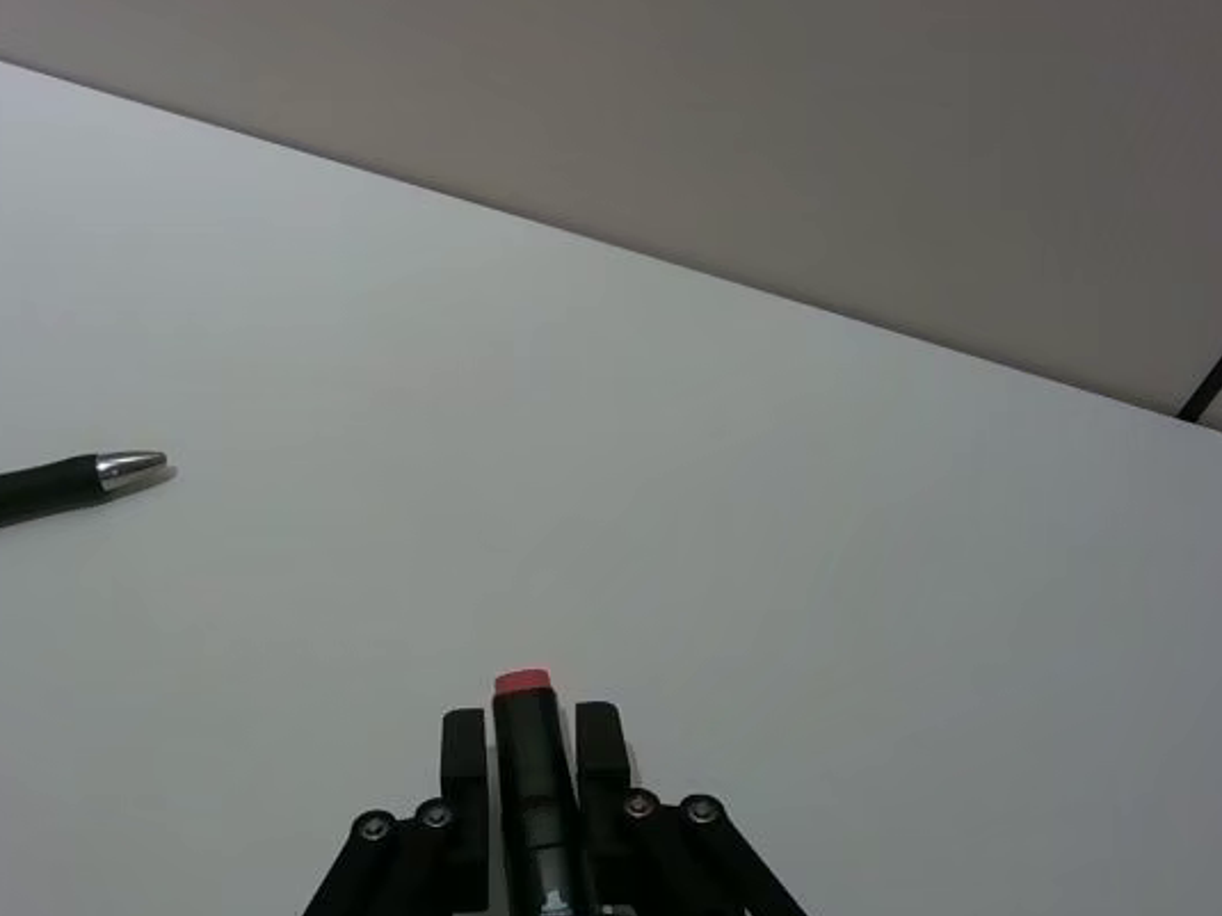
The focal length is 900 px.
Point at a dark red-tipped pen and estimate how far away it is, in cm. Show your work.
Pixel: (524, 786)
Opposite edges: (501, 797), (574, 791)
Size in pixels = √((574 - 501)² + (797 - 791)²) = 73 px
Real size ≈ 1.2 cm
Distance from the camera = focal length · real size / size in pixels = 900 · 1.2 / 73 = 14.8 cm
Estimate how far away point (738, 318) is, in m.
0.269
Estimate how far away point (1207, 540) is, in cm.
21.2
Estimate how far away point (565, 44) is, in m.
0.256
